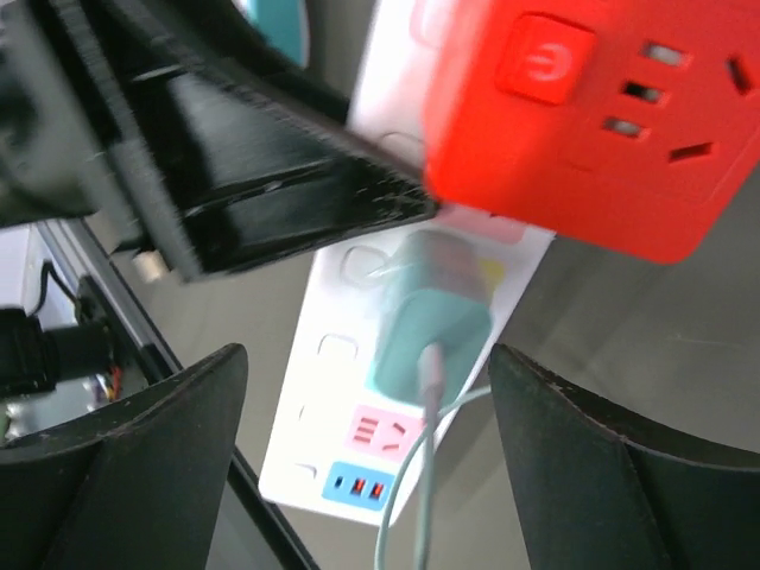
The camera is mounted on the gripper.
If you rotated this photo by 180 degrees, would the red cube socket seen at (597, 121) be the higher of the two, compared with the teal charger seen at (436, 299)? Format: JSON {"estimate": "no"}
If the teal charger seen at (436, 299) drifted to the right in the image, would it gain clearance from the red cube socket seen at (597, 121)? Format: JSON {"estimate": "no"}
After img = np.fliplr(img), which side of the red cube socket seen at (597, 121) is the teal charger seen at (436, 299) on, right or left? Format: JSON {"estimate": "right"}
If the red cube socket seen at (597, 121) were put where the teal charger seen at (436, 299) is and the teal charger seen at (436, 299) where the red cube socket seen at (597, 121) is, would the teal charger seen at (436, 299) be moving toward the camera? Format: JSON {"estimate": "yes"}
